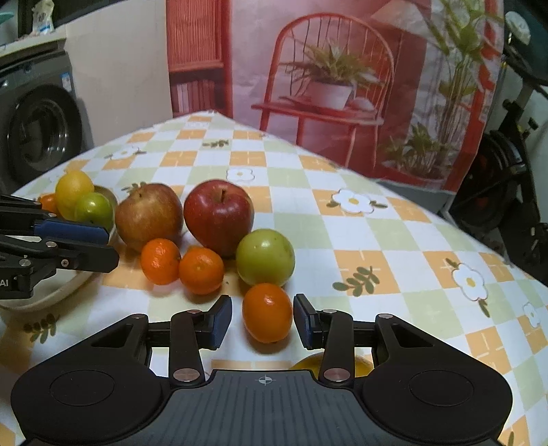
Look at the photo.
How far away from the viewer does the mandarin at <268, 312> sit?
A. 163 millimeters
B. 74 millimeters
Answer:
A
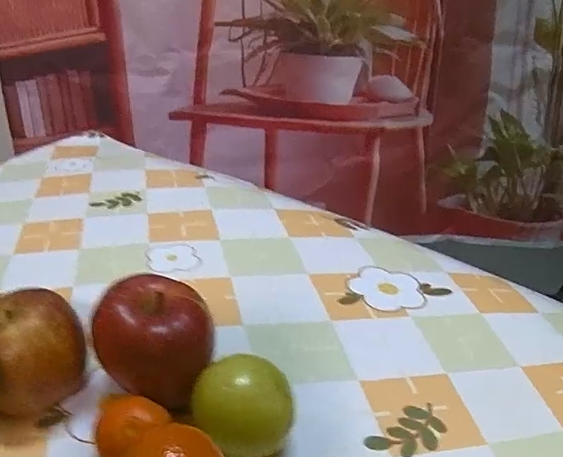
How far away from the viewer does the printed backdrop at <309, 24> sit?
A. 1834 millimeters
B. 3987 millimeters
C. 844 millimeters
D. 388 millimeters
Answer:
C
